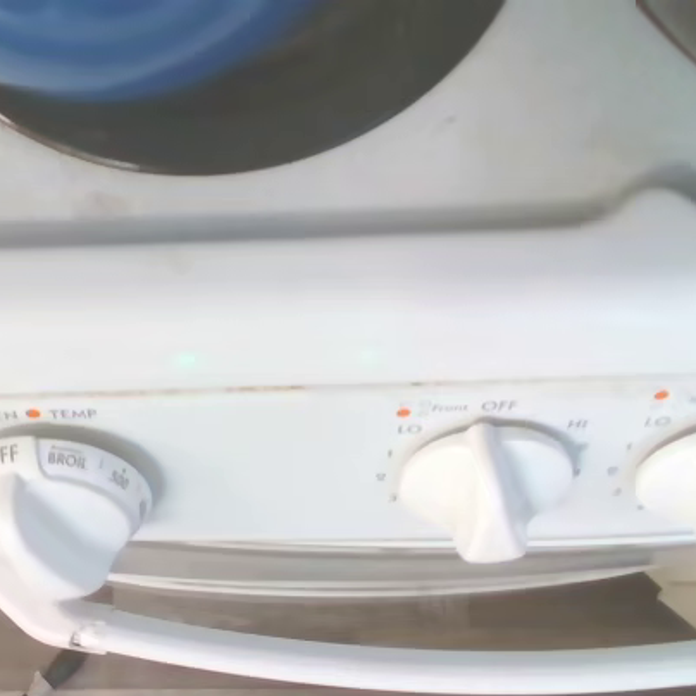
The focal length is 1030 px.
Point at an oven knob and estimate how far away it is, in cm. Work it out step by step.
Pixel: (52, 505)
Edges: (6, 562), (80, 444)
Span in the image = √((80 - 6)² + (562 - 444)²) = 139 px
True span ≈ 3.9 cm
Distance = focal length × true span / span in the image = 1030 × 3.9 / 139 = 28.9 cm
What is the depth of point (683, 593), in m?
1.065
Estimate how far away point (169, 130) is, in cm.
27.7
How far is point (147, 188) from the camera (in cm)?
27.9
